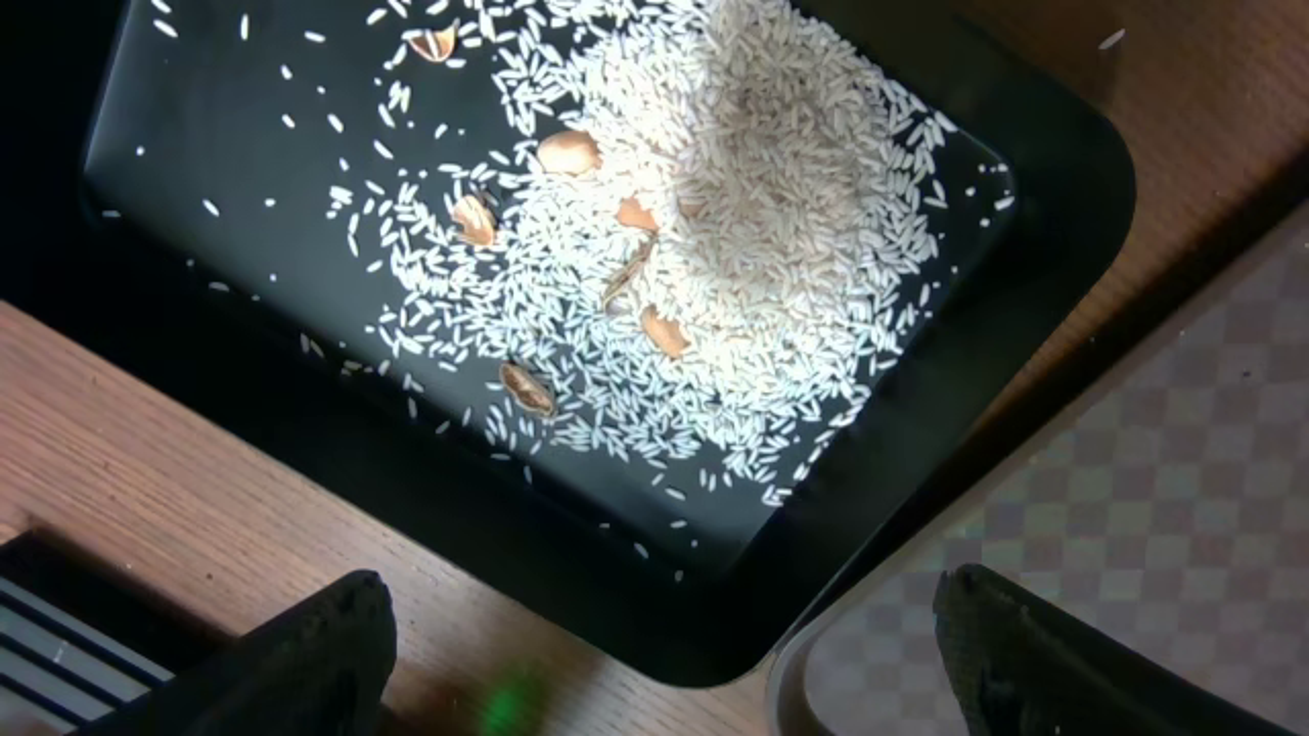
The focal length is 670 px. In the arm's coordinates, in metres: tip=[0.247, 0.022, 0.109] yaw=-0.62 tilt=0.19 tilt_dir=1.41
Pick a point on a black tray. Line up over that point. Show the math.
Black tray: at (201, 340)
Where the gripper would land: (688, 370)
Offset right in the picture ≈ -0.151 m
Offset up in the picture ≈ 0.008 m
Picture right, in the arm's axes = (cos(yaw), sin(yaw)) = (cos(-0.62), sin(-0.62)) = (0.814, -0.581)
Picture up, in the arm's axes = (-sin(yaw), cos(yaw)) = (0.581, 0.814)
Move = offset right × picture right + offset up × picture up = -0.151 × (0.814, -0.581) + 0.008 × (0.581, 0.814) = (-0.118, 0.094) m
Target = tip + move = (0.247, 0.022) + (-0.118, 0.094) = (0.129, 0.116) m
Distance to move = √((-0.118)² + 0.094²) = 0.151 m
Lined up before the move (within 0.02 m)? 0.151 ≥ 0.02, so no
